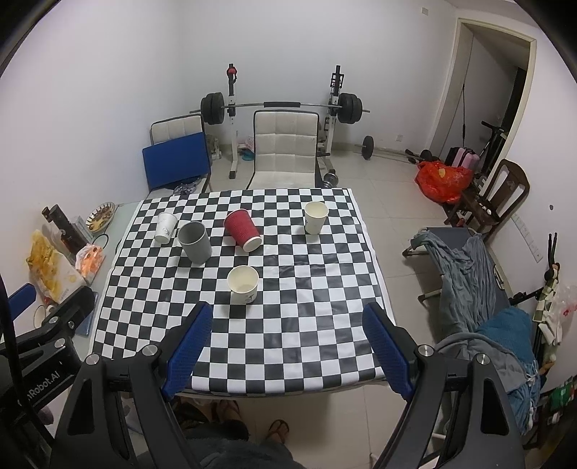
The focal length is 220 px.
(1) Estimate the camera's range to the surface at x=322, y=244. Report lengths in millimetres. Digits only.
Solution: 706
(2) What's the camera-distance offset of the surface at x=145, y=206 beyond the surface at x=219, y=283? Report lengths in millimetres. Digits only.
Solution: 198
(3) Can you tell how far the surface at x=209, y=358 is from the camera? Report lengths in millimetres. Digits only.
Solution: 476
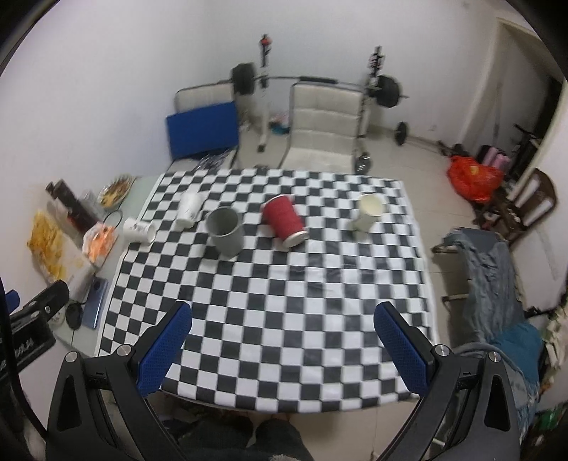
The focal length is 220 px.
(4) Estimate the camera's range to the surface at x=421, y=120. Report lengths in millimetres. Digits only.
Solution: 2009
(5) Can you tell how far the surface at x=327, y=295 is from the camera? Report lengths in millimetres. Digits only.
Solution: 501
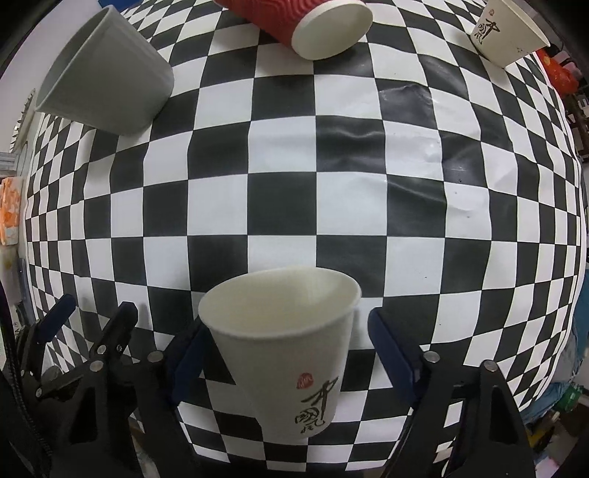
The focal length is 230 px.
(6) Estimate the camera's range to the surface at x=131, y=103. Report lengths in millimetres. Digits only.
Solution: 110
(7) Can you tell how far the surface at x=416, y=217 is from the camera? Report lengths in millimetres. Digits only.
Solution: 132
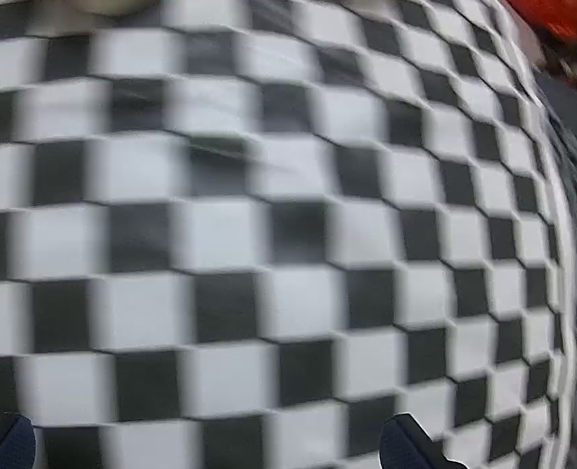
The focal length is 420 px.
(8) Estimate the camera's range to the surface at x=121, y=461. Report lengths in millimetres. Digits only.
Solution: 186
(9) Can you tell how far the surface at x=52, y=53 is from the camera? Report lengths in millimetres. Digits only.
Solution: 213
